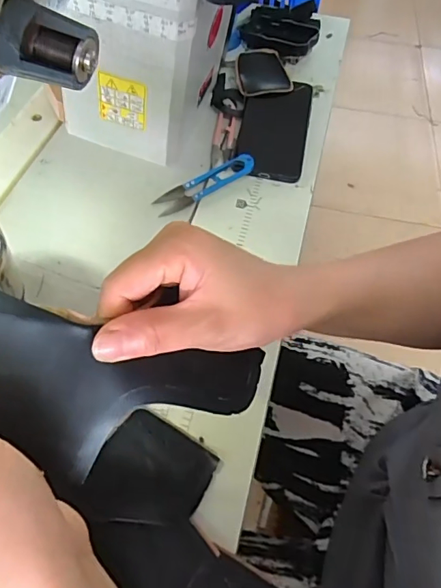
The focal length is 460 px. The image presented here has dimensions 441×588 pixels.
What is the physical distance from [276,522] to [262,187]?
366mm

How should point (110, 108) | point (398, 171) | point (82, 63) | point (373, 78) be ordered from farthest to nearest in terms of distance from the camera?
point (373, 78), point (398, 171), point (110, 108), point (82, 63)

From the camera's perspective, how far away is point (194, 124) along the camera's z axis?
525 mm

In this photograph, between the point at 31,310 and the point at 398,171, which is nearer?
the point at 31,310

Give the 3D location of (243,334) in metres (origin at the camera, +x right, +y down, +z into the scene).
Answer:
(0.011, 0.017, 0.249)

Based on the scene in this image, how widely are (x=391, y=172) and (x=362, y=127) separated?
0.704ft

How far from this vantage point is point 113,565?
12.94 inches

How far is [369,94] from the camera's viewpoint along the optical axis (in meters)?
1.667

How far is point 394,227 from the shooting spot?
1.402 m

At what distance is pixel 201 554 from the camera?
343 millimetres

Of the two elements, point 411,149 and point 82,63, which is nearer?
point 82,63

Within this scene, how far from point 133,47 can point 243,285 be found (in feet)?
0.818

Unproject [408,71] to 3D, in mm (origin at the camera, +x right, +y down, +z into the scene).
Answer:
(760, -907, 1746)

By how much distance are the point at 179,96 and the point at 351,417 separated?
0.373 meters

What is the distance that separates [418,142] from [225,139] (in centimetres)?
131.7

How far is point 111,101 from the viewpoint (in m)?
0.419

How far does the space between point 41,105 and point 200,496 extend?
1.354 feet

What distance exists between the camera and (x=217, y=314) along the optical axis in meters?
0.240

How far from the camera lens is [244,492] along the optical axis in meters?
0.367

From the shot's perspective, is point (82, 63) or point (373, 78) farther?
point (373, 78)

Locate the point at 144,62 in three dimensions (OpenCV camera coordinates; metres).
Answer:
(-0.067, -0.205, 0.370)

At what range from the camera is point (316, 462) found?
1.777ft

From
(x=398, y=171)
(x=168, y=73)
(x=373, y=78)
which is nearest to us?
(x=168, y=73)
